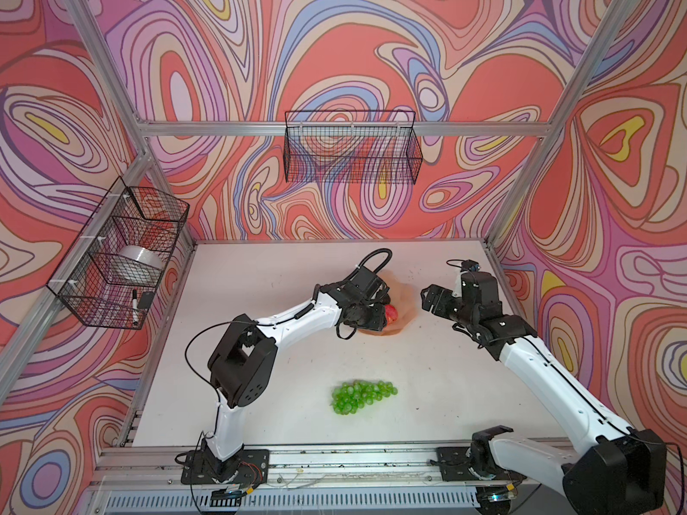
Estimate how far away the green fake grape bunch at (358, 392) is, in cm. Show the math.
True size ≈ 15.7 cm
Edge pixels: (332, 405), (385, 380)
Size in pixels = sqrt((385 - 332)^2 + (405 - 380)^2) = 59 px
Focal length ≈ 310 px
Distance from the camera = focal length * true size / size in pixels = 310 * 15.7 / 59 = 82.5 cm
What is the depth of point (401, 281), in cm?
112.9
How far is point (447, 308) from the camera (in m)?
0.732
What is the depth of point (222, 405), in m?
0.546
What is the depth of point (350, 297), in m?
0.660
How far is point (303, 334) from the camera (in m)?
0.582
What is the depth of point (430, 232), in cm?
126.9
